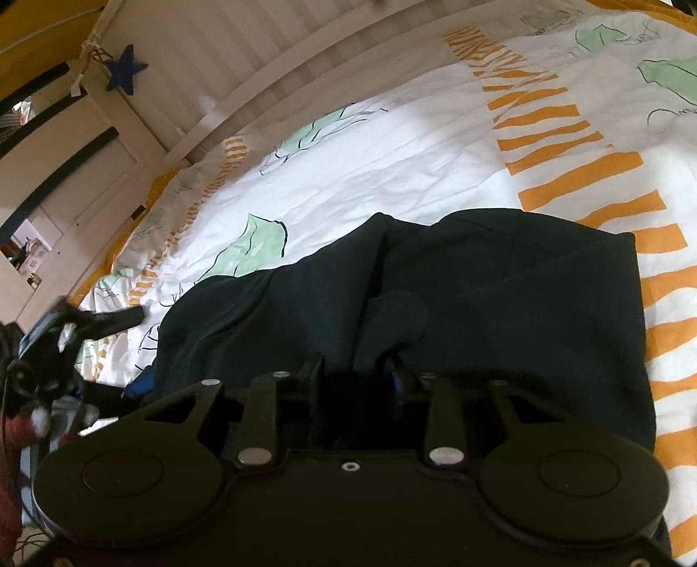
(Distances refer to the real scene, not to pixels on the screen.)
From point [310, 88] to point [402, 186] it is 78.5 cm.
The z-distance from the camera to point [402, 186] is 28.6 cm.
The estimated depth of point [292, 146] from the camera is 63.4 cm.
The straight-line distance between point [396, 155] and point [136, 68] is 127.2 cm.
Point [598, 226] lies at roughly 13.7 cm from the camera.
